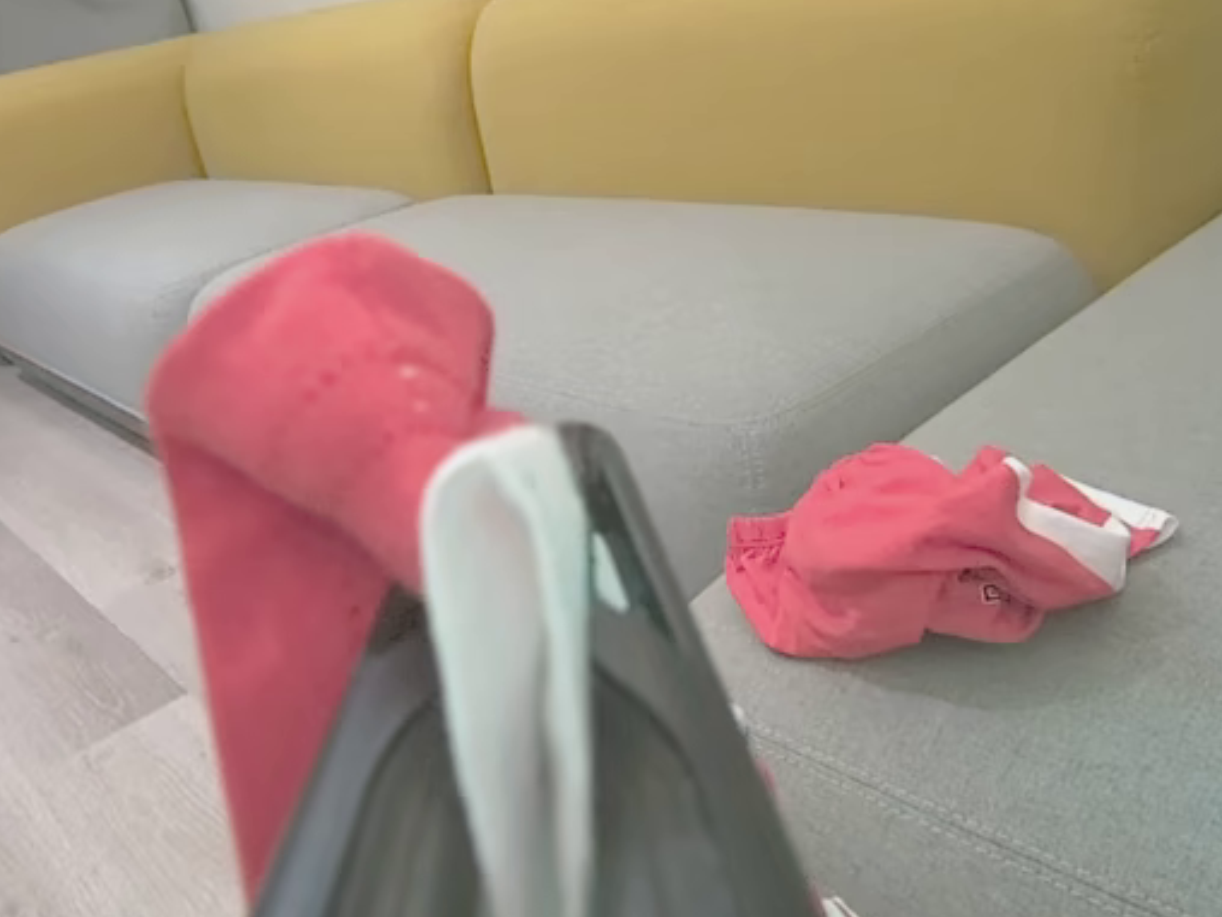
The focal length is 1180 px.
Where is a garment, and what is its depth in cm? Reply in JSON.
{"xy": [920, 549], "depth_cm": 54.0}
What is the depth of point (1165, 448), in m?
0.68
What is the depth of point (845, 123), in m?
1.47
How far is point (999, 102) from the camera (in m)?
1.29
